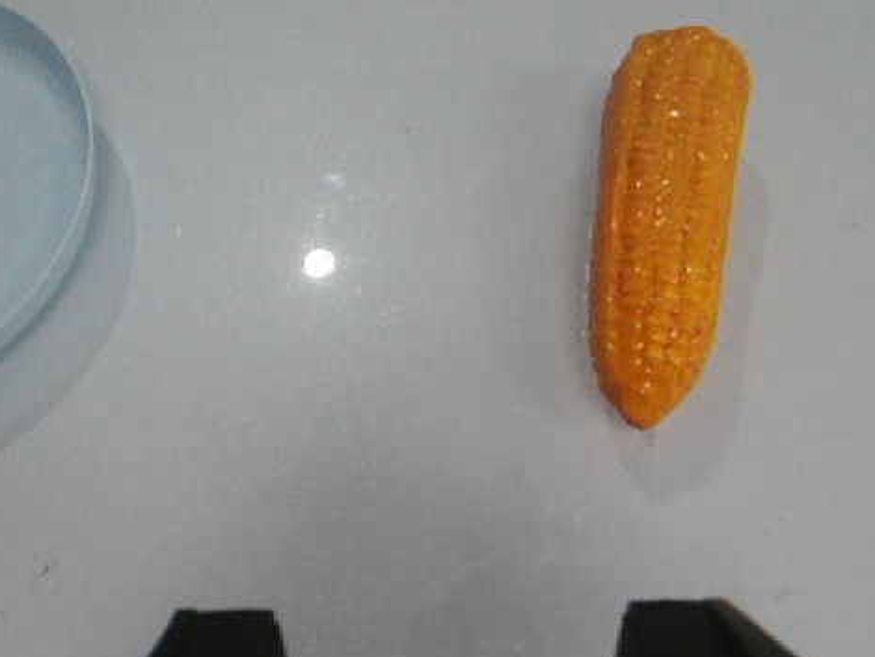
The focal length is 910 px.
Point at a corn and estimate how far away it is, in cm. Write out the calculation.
Pixel: (678, 101)
Endpoints: (596, 217), (727, 235)
Size in pixels = sqrt((727 - 596)**2 + (235 - 217)**2) = 132 px
Physical size ~ 4.0 cm
Depth = focal length * physical size / size in pixels = 910 * 4.0 / 132 = 27.6 cm
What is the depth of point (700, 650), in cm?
10.1
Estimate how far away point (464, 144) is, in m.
0.342
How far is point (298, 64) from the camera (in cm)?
36.2
